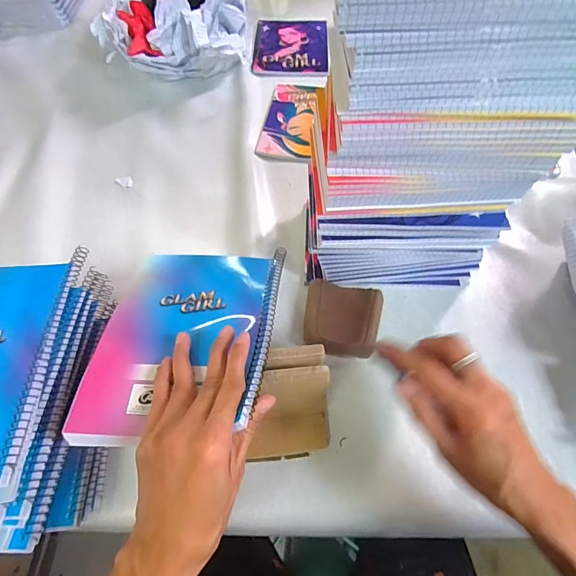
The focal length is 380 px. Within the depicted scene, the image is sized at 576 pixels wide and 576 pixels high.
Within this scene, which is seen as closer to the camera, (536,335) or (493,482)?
(493,482)

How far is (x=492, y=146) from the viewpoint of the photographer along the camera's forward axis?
325mm

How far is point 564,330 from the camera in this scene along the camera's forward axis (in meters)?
0.446

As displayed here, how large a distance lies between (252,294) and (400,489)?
234 mm

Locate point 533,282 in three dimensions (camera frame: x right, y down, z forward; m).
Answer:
(0.314, -0.007, 0.490)

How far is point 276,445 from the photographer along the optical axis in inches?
15.18

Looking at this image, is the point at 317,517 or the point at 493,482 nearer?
the point at 493,482

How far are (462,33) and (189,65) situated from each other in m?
0.604

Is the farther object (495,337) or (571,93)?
(495,337)

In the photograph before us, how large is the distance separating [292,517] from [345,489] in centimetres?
5.6

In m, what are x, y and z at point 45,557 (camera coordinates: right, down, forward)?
(-0.605, 0.671, 0.956)

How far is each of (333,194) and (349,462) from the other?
263mm

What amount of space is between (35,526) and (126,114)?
646 millimetres

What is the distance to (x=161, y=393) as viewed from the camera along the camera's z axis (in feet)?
0.949

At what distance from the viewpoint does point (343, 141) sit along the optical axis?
1.052 feet

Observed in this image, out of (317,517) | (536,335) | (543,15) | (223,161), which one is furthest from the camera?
(223,161)

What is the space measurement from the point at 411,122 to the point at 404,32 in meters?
0.066

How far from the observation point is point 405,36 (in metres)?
0.267

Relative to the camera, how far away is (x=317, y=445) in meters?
0.387

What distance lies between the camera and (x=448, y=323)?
0.463 m

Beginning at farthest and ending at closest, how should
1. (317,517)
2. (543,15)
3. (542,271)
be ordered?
(542,271)
(317,517)
(543,15)

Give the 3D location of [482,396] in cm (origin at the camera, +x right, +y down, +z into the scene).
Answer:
(13.5, 7.5, 26.5)

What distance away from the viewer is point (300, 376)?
0.314 meters
